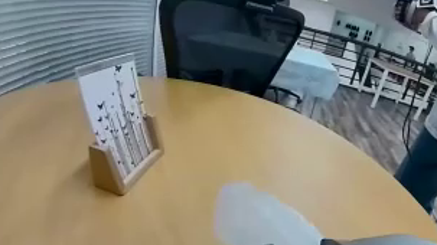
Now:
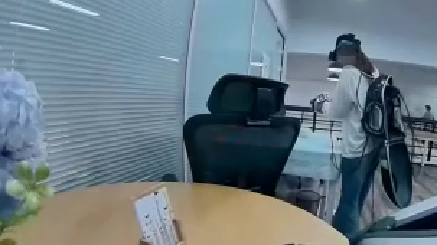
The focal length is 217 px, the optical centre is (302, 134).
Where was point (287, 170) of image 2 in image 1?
[275, 80]
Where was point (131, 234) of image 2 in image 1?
[82, 141]
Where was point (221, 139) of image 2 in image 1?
[208, 23]
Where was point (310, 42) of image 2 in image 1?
out of view
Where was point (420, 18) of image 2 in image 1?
out of view
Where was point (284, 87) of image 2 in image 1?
out of view
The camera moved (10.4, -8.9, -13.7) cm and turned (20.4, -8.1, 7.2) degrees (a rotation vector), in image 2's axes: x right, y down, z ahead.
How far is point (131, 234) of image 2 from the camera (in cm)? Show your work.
Same point in image 1: (82, 141)
Lens distortion: too large to triangulate
Depth by eye: about 40.9 cm
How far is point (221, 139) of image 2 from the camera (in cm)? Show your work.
Same point in image 1: (208, 23)
Lens distortion: too large to triangulate
Depth by eye: about 81.3 cm
